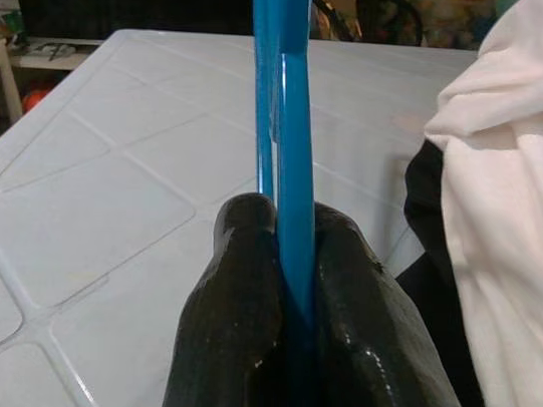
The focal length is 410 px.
Figure out whether pixel x=289, y=169 or pixel x=348, y=177 is nearer the camera. Reply in plain English.
=> Pixel x=289, y=169 is nearer the lens.
Figure out whether pixel x=322, y=273 or pixel x=50, y=276 is nearer the camera. Reply in plain English.
=> Pixel x=322, y=273 is nearer the lens.
Figure out whether pixel x=125, y=83 or pixel x=479, y=137 is nearer the camera. Reply in plain English.
=> Pixel x=479, y=137 is nearer the lens.
Please tell me the depth of pixel x=497, y=343 as seen from the camera. I need it in inches. Reply in plain English.
=> It's 6.5 inches away.
I need the actual distance from pixel x=479, y=137 to pixel x=322, y=273, not the on-screen one. I need it in inches. Reply in plain English.
=> Around 7.6 inches, point to point.
